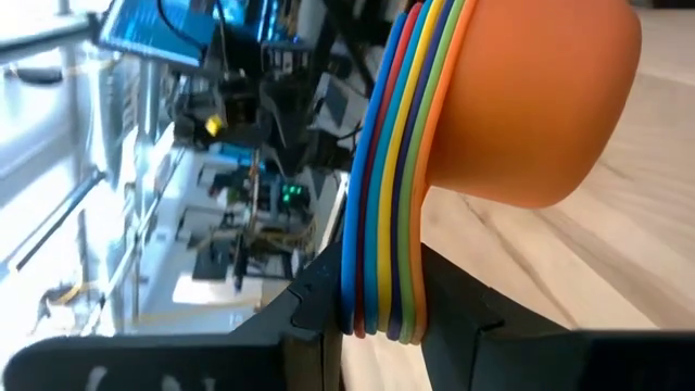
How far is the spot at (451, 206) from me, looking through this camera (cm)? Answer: Approximately 47.6 centimetres.
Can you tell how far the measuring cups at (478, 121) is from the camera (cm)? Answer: Around 8.5 centimetres.
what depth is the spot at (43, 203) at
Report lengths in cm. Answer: 373.5 centimetres or so.
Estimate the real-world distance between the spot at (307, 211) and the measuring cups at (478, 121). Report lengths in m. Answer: Estimated: 4.878 metres.
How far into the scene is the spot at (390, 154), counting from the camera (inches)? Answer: Around 3.1 inches.
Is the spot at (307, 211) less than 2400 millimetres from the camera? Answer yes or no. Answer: No
